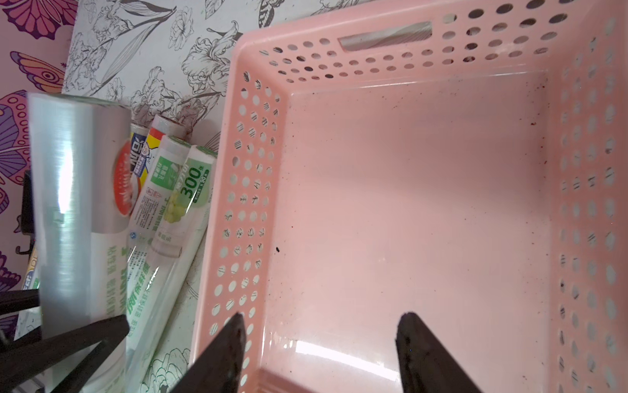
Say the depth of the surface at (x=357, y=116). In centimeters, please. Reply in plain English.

The camera sees the surface at (x=357, y=116) at a depth of 24.9 cm.

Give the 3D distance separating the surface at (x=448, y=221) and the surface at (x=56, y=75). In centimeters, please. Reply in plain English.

In the real scene, the surface at (x=448, y=221) and the surface at (x=56, y=75) are separated by 85.1 cm, point to point.

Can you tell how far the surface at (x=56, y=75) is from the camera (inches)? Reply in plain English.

The z-distance from the camera to the surface at (x=56, y=75) is 23.6 in.

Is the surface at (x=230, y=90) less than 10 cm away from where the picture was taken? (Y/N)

N.

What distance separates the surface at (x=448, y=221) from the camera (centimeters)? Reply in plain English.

Seen from the camera, the surface at (x=448, y=221) lies at a depth of 20.8 cm.

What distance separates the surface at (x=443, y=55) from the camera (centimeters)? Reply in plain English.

In this image, the depth of the surface at (x=443, y=55) is roughly 18.9 cm.

